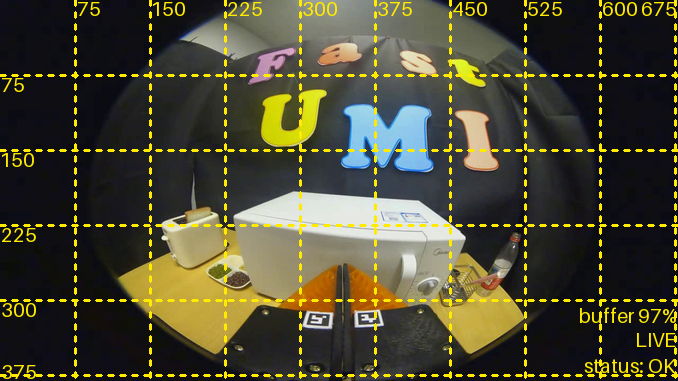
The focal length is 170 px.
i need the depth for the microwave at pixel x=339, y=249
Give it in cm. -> approx. 22.9 cm
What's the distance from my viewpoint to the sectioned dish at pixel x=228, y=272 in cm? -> approx. 37.6 cm
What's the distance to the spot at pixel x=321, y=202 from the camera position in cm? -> approx. 38.5 cm
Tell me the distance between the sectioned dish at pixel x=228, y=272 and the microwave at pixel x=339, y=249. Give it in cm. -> approx. 39.9 cm
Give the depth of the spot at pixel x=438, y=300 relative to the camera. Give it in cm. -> approx. 29.9 cm
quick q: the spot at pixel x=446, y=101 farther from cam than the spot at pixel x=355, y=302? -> yes
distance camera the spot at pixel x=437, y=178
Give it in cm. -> approx. 57.4 cm
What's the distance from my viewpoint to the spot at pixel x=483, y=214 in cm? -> approx. 51.7 cm
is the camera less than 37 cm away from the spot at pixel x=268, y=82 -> no
